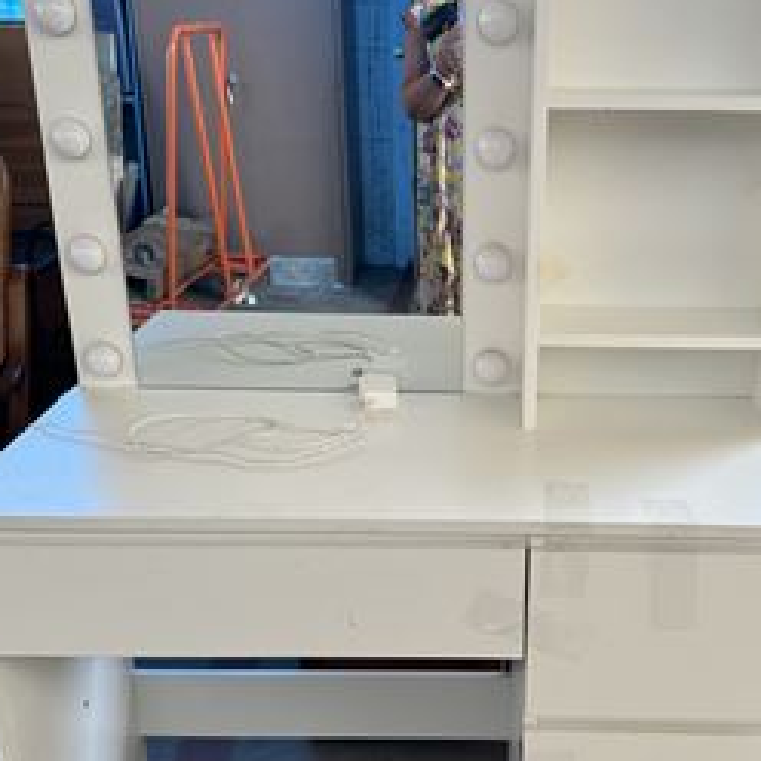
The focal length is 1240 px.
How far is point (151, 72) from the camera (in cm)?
153.0
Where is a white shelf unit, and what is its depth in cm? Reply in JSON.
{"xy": [682, 112], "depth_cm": 146.3}
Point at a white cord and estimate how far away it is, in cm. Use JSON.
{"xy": [222, 440], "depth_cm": 149.1}
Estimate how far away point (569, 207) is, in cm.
157.0
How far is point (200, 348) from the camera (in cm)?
164.8
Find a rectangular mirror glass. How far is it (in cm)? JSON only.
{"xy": [286, 139], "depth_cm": 158.5}
